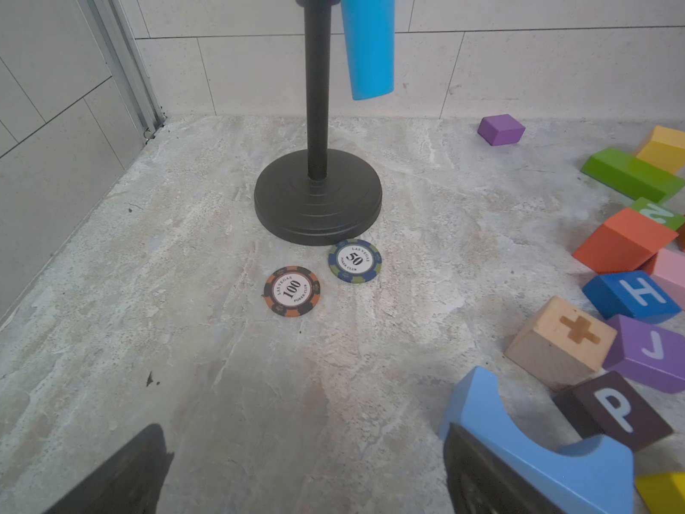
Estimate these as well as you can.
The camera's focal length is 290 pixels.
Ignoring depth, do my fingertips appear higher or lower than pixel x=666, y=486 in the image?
higher

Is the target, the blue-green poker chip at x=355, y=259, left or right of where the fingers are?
right

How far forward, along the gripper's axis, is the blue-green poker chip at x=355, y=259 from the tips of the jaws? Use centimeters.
13.0 cm

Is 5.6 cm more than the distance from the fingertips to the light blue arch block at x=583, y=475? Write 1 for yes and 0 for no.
0

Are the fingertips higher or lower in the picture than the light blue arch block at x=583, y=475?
higher

